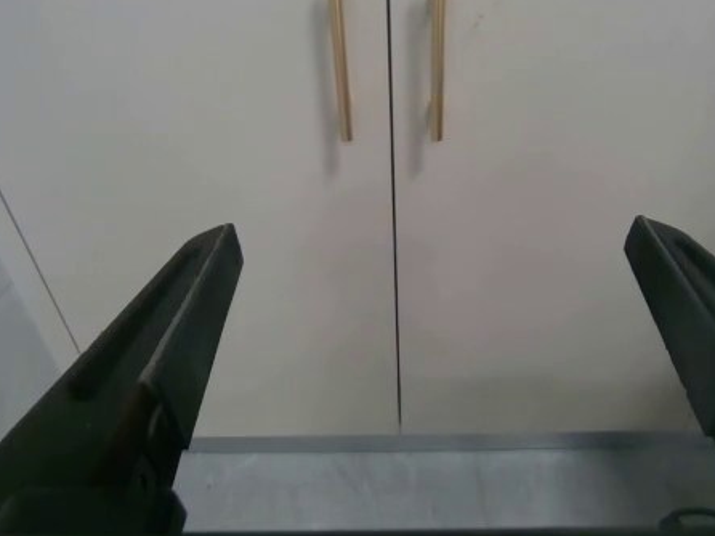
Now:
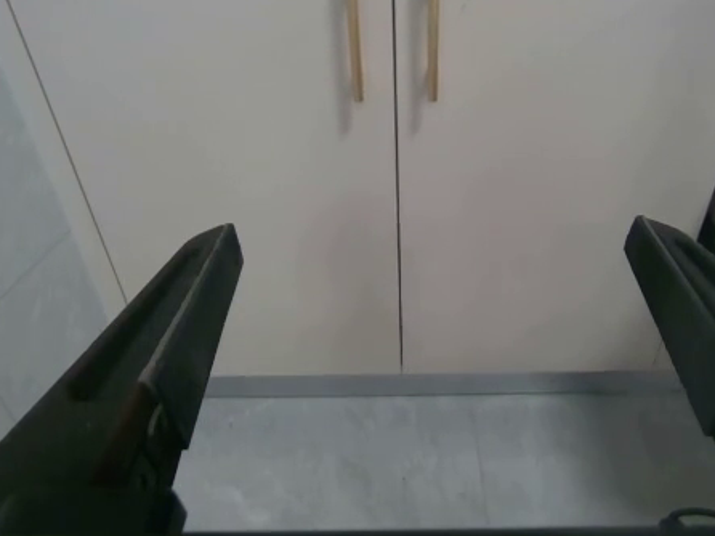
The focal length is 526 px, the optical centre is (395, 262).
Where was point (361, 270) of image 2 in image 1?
[353, 326]
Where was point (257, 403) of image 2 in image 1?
[238, 460]
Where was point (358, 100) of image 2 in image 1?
[346, 135]
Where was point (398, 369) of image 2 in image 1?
[395, 428]
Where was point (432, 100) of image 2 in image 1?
[435, 139]
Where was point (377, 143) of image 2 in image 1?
[370, 186]
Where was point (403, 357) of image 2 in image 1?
[401, 416]
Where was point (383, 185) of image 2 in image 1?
[378, 233]
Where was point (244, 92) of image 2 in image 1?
[209, 127]
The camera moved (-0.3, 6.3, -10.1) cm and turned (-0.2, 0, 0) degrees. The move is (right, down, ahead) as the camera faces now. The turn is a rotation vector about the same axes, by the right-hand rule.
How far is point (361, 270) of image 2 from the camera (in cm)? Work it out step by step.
In image 1: (353, 326)
Lens distortion: small
With the camera's turn undone = (353, 326) rotated by (0.2, 0, 0) degrees = (353, 324)
Shift in y = 324 - 270 = 54 px
Pixels from centre = 324 - 262 = 62 px
Depth = (focal length * move down - pixels from centre * move ahead) / shift = (526 * 6.3 - 62 * (-10.1)) / 54 = (3313.8 - (-626.2)) / 54 = 3940 / 54 = 73.0 cm
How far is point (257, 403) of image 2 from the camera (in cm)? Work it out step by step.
In image 1: (238, 460)
Lens distortion: small
With the camera's turn undone = (238, 460) rotated by (0.2, 0, 0) degrees = (238, 458)
Shift in y = 458 - 403 = 55 px
Pixels from centre = 458 - 262 = 196 px
Depth = (focal length * move down - pixels from centre * move ahead) / shift = (526 * 6.3 - 196 * (-10.1)) / 55 = (3313.8 - (-1979.6)) / 55 = 5293.4 / 55 = 96.2 cm
